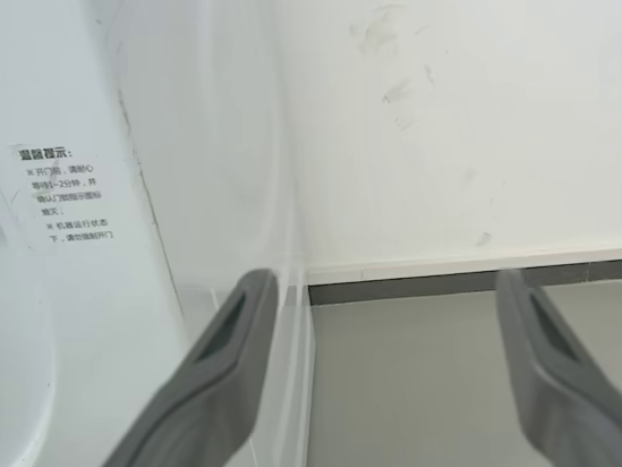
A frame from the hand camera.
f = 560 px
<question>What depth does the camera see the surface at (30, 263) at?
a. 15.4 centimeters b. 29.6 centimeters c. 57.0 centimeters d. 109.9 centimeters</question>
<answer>b</answer>
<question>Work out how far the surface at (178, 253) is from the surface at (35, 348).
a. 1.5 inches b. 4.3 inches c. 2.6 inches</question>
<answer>b</answer>
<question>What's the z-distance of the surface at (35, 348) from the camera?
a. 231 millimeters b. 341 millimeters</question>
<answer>b</answer>
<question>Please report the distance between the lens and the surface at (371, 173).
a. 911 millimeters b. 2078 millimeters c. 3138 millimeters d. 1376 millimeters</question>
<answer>a</answer>
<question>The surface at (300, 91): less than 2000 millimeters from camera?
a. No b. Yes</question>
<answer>b</answer>
